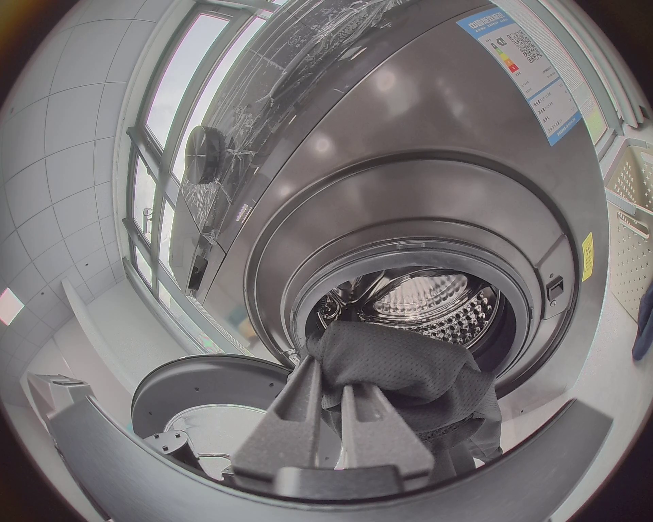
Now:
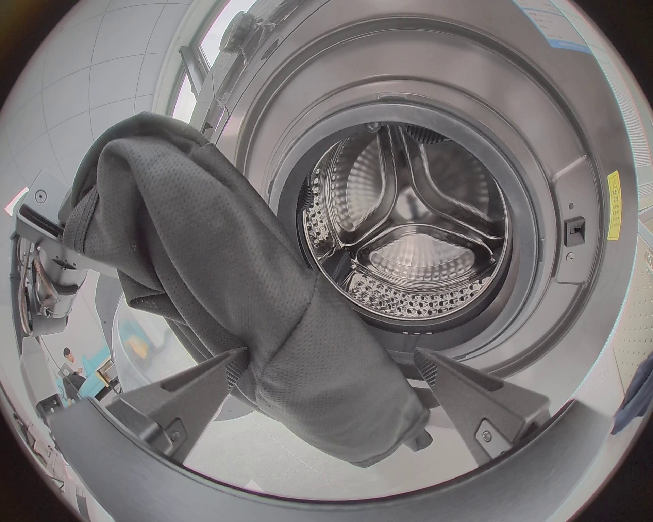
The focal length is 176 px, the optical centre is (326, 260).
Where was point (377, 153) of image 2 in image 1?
hidden
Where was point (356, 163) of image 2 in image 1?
hidden
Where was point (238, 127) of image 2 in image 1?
[240, 264]
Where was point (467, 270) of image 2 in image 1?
[465, 292]
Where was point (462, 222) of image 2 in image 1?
hidden
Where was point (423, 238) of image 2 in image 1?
[419, 279]
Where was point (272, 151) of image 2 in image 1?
[287, 285]
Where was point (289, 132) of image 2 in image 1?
[303, 271]
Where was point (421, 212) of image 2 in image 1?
hidden
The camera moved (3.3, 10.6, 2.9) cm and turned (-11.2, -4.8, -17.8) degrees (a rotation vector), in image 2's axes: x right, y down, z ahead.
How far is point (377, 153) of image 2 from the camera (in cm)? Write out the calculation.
In image 1: hidden, so can't triangulate
Depth by eye ~ 37.3 cm
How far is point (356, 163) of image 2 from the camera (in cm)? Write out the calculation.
In image 1: hidden, so can't triangulate
Depth by eye ~ 41.8 cm
